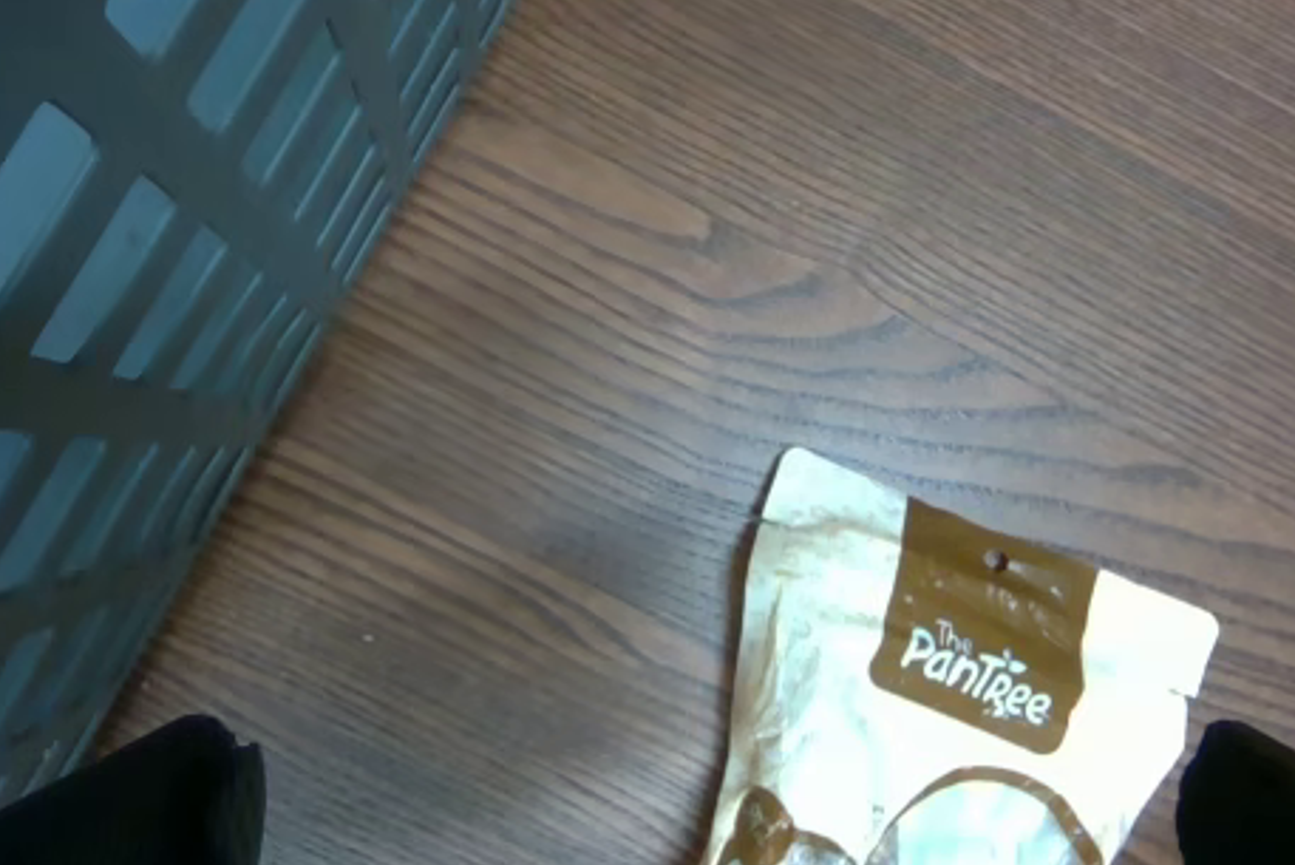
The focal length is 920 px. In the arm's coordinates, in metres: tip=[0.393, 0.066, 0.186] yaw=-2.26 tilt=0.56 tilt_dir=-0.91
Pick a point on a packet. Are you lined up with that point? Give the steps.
Packet: at (973, 673)
Where the gripper would land: (603, 610)
Error right in the image ≈ 0.110 m
Error up in the image ≈ -0.017 m
Image right, in the arm's axes = (cos(yaw), sin(yaw)) = (cos(-2.26), sin(-2.26)) = (-0.636, -0.772)
Image up, in the arm's axes = (-sin(yaw), cos(yaw)) = (0.772, -0.636)
Move = error right × image right + error up × image up = 0.110 × (-0.636, -0.772) + (-0.017) × (0.772, -0.636) = (-0.083, -0.074) m
New position = tip + move = (0.393, 0.066) + (-0.083, -0.074) = (0.310, -0.008) m
Distance to move = √((-0.083)² + (-0.074)²) = 0.111 m
Lined up (within 0.02 m)? 0.111 ≥ 0.02, so no
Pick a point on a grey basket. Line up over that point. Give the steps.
Grey basket: at (109, 120)
Where the gripper would land: (603, 610)
Error right in the image ≈ -0.069 m
Error up in the image ≈ 0.075 m
Image right, in the arm's axes = (cos(yaw), sin(yaw)) = (cos(-2.26), sin(-2.26)) = (-0.636, -0.772)
Image up, in the arm's axes = (-sin(yaw), cos(yaw)) = (0.772, -0.636)
Move = error right × image right + error up × image up = -0.069 × (-0.636, -0.772) + 0.075 × (0.772, -0.636) = (0.102, 0.006) m
New position = tip + move = (0.393, 0.066) + (0.102, 0.006) = (0.495, 0.072) m
Distance to move = √(0.102² + 0.006²) = 0.102 m
Lined up already (within 0.02 m)? 0.102 ≥ 0.02, so no
